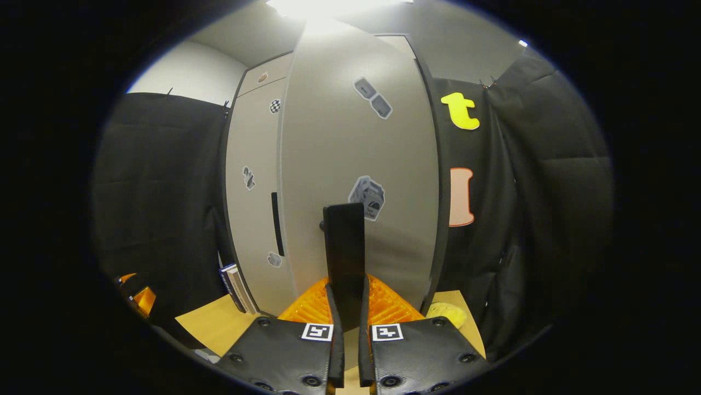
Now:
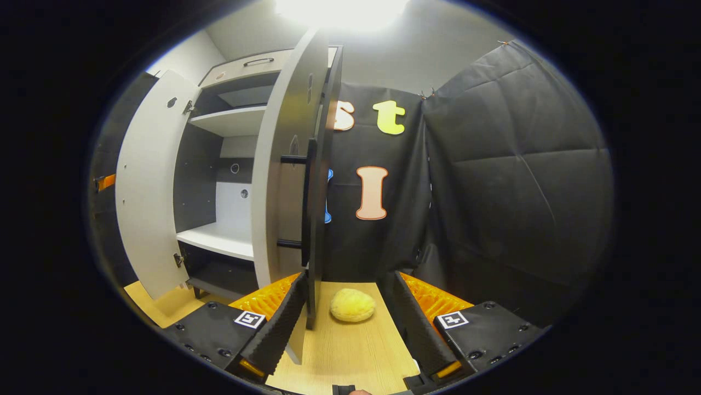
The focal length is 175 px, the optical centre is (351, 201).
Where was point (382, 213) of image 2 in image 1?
[470, 218]
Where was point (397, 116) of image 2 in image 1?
[469, 109]
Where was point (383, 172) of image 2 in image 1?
[469, 173]
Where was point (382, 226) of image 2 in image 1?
[467, 230]
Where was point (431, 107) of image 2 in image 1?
[500, 98]
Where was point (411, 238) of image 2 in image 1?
[496, 241]
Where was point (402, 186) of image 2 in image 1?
[486, 187]
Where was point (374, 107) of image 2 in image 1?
[442, 101]
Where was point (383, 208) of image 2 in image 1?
[471, 213]
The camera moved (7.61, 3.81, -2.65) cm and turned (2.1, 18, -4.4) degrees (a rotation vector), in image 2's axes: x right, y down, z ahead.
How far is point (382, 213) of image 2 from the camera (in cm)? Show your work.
Same point in image 1: (470, 218)
Lens distortion: too large to triangulate
Depth by eye ≈ 42.6 cm
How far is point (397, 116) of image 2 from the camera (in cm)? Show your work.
Same point in image 1: (469, 109)
Lens distortion: too large to triangulate
Depth by eye ≈ 42.9 cm
